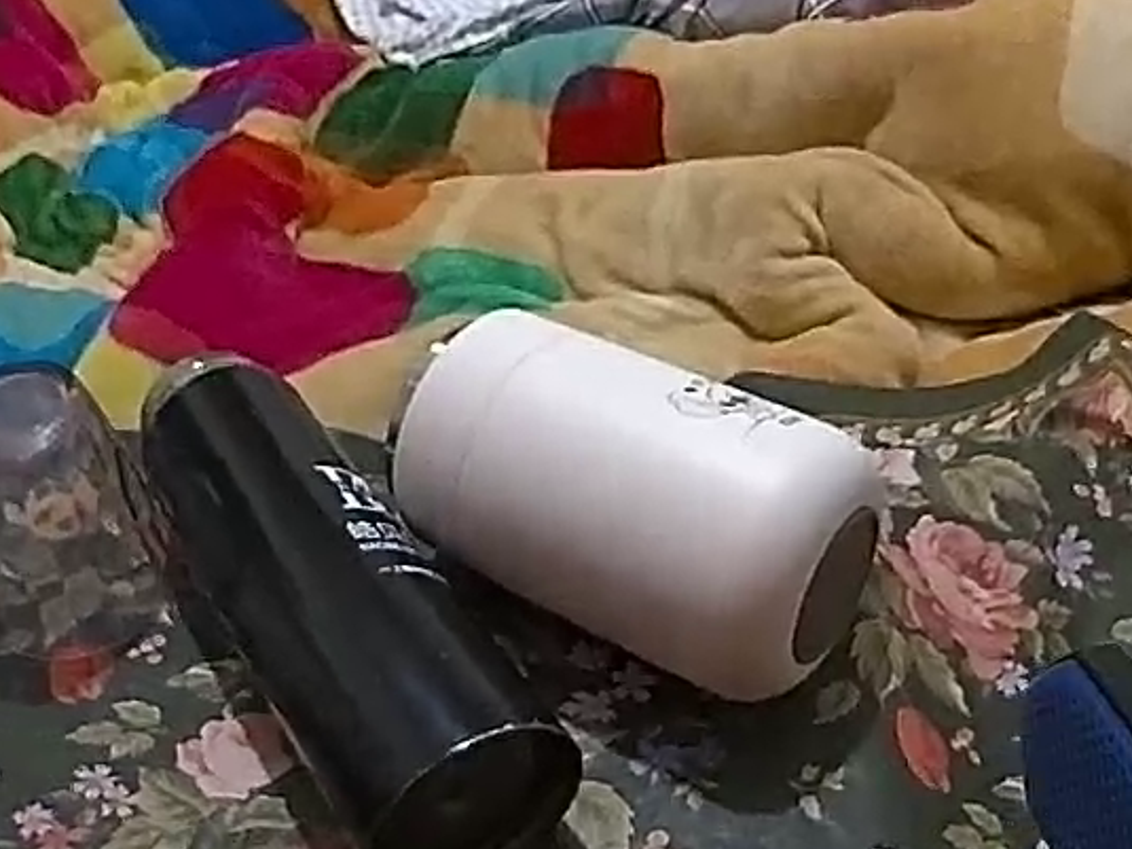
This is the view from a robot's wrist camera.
Can you measure the black flask at column 356, row 612 to the patchwork blanket at column 504, row 166?

57.0 cm

Determine whether the black flask at column 356, row 612 or the patchwork blanket at column 504, row 166 is closer to the camera.

the black flask

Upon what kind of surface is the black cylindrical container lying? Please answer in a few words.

A dark floral-patterned surface

Need to know how long the white flask at column 631, row 496 is before moving on.

14.8 cm

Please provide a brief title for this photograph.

Two Containers Beside a Colourful Blanket

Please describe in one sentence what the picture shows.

A black cylindrical container and a white one lie on their sides on a dark floral-patterned surface, with a rumpled multicoloured blanket behind them and a clear container partly visible at the left.

Could you tell me whether the white flask at column 631, row 496 would fit into a gap 4 cm wide?

no

